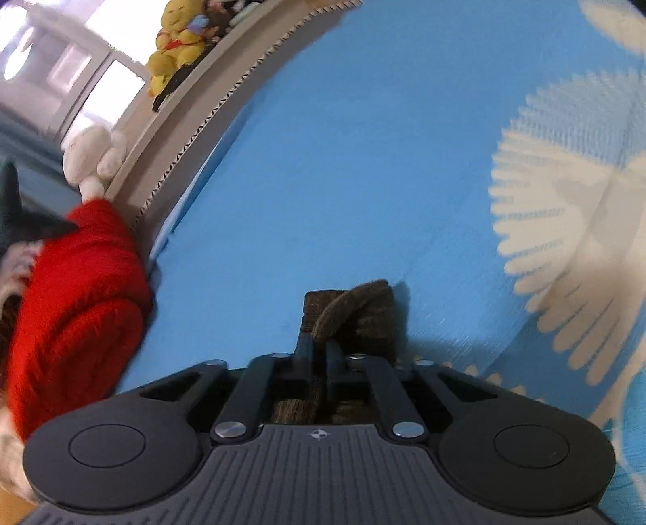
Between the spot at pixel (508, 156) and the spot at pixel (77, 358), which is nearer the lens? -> spot at pixel (508, 156)
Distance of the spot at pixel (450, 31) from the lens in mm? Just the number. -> 250
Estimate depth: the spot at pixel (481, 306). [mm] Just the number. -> 149
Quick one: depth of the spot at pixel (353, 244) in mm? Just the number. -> 227
